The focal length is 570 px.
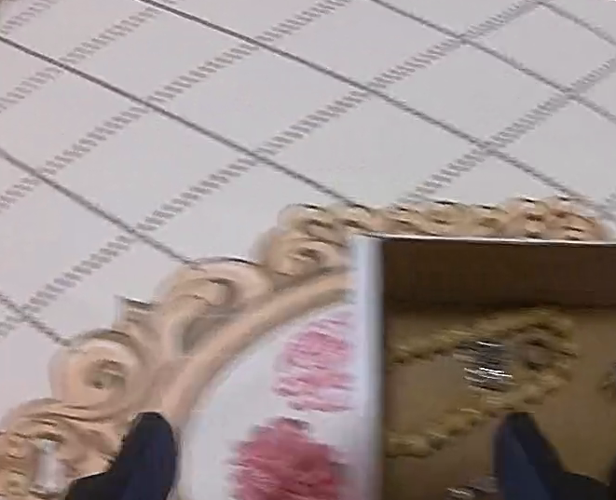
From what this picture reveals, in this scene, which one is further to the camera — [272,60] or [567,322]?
[272,60]

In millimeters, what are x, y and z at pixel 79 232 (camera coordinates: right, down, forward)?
(-103, -8, 244)

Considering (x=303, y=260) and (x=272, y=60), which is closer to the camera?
(x=303, y=260)

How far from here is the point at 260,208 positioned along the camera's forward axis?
0.810 feet

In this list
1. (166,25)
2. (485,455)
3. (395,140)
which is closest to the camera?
(485,455)

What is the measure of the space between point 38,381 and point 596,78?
12.36 inches

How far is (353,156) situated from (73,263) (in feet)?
0.44

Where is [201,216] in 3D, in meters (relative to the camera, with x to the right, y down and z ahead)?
(-0.046, -0.015, 0.246)

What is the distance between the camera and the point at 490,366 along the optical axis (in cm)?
21.6

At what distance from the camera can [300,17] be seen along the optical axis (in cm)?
28.5

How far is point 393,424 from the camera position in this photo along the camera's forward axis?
8.30 inches

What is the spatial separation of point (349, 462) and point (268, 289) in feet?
0.25

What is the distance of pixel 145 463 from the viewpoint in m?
0.10

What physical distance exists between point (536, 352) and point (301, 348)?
9.7cm

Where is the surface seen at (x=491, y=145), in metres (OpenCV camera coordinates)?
(0.086, -0.050, 0.257)

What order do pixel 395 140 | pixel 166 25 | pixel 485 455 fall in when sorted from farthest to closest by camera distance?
pixel 166 25 > pixel 395 140 > pixel 485 455

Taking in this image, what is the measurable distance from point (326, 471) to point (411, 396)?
0.04 meters

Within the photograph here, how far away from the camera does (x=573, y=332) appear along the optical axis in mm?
219

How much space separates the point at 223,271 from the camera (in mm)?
237

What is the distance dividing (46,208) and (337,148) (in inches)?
5.46

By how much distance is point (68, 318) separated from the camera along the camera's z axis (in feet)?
0.75

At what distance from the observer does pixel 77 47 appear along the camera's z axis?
28.1 centimetres
